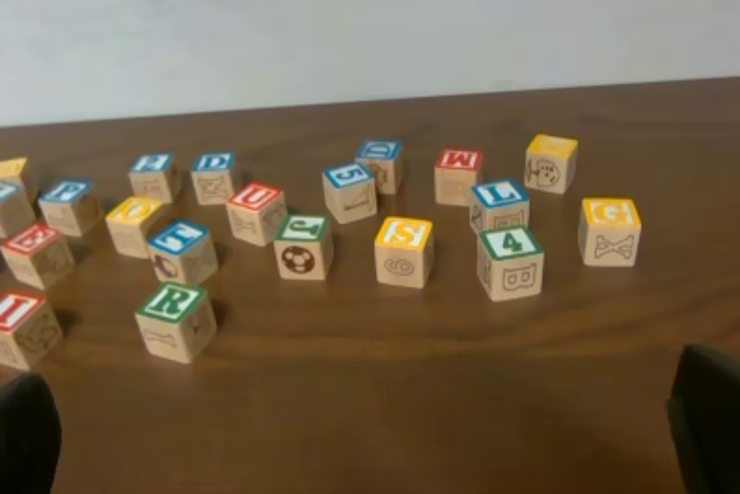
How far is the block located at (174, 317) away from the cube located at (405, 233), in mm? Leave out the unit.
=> 140
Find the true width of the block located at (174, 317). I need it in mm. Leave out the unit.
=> 47
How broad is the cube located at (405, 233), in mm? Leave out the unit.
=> 36
